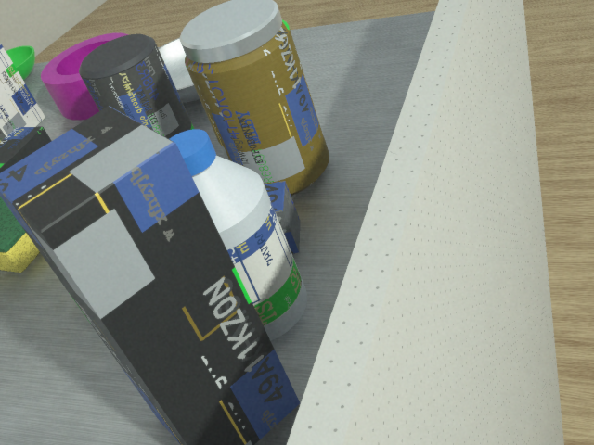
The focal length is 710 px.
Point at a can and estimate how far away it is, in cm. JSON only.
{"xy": [135, 83], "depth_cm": 62.7}
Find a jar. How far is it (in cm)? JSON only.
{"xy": [256, 92], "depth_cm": 52.3}
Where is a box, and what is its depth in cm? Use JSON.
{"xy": [152, 277], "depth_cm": 32.7}
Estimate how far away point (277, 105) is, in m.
0.54
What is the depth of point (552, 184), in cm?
183.3
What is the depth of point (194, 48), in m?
0.51
